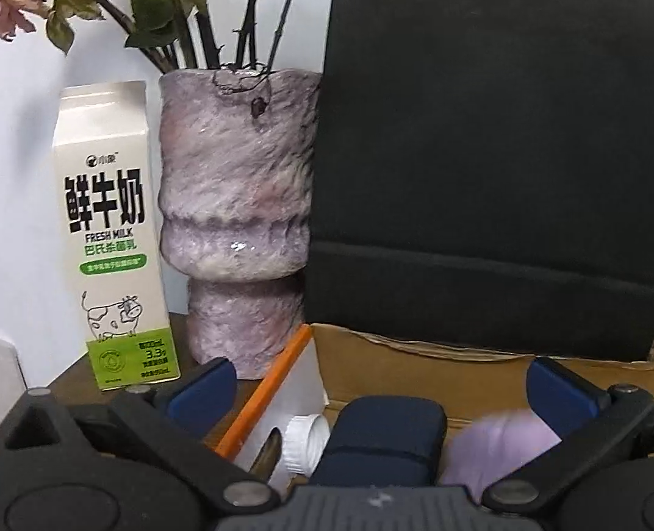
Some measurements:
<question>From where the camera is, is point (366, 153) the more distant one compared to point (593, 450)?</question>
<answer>Yes</answer>
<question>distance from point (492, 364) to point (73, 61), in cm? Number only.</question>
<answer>52.1</answer>
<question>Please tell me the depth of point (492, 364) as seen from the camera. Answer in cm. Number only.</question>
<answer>28.0</answer>
